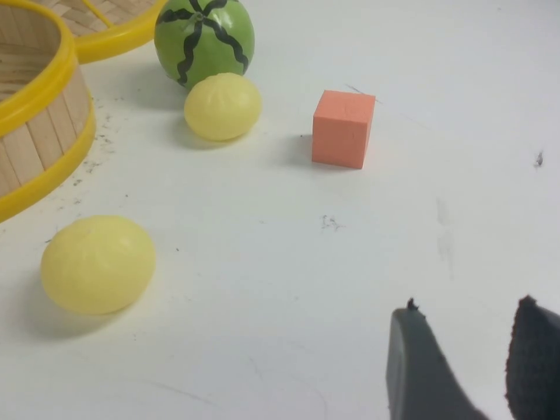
Operator: Estimate where the striped watermelon ball is relative to the camera in 3D, returning x, y, z in centimetres with axes x right, y down, z forward.
Robot: [-3.9, -12.5, 36.6]
